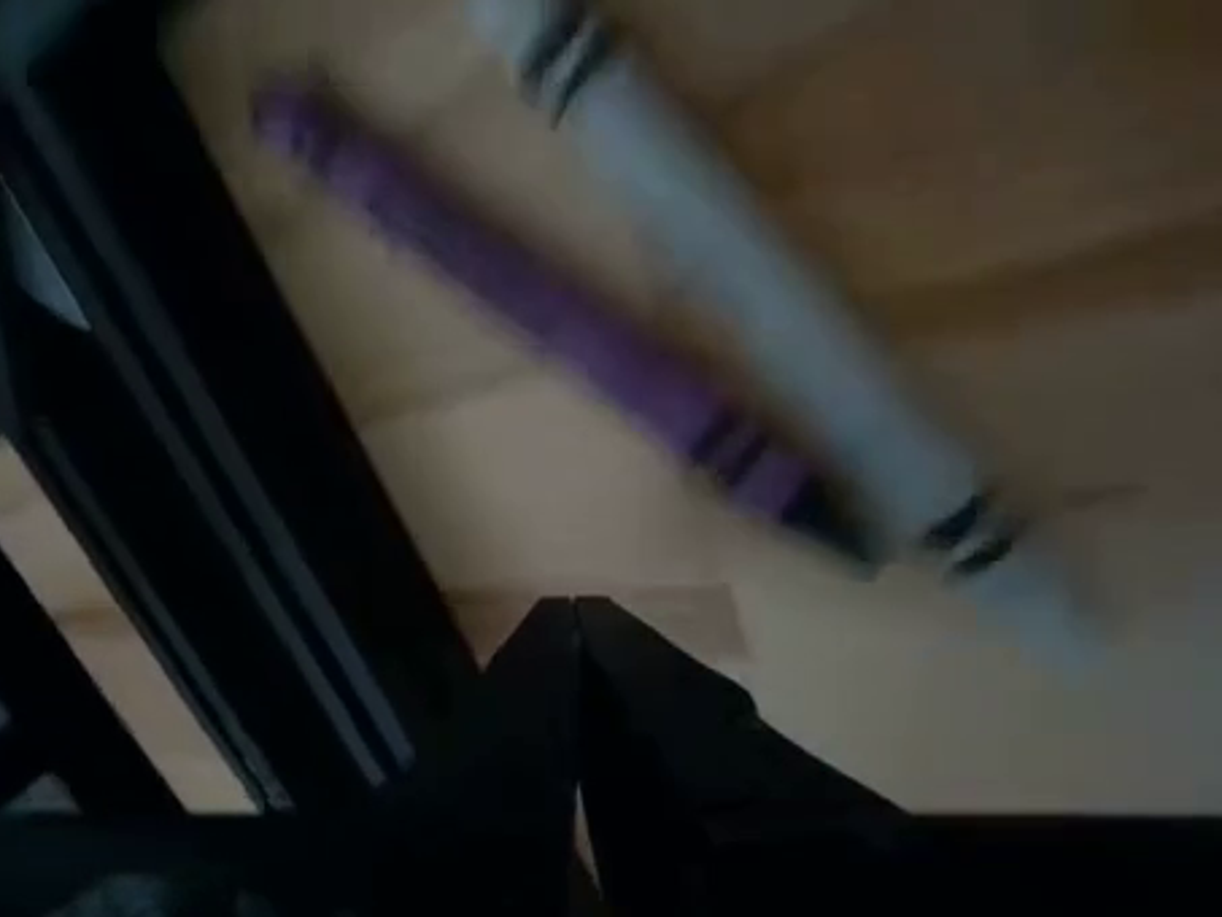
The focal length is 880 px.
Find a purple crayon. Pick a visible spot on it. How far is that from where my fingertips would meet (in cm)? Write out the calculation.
Where the fingertips would meet: at (589, 645), depth ≈ 11.0 cm
Purple crayon: at (306, 125), depth ≈ 10.6 cm
Ahead = object depth - fingertip depth = 10.6 - 11.0 = -0.4 cm
Right of the fingertips ≈ -3.5 cm
Down from the fingertips ≈ -6.4 cm
Total distance = √(ahead² + right² + down²) = √((-0.4)² + (-3.5)² + (-6.4)²) = 7.3 cm
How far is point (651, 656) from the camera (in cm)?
8.6
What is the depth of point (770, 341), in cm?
8.9
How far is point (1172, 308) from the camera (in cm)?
6.9
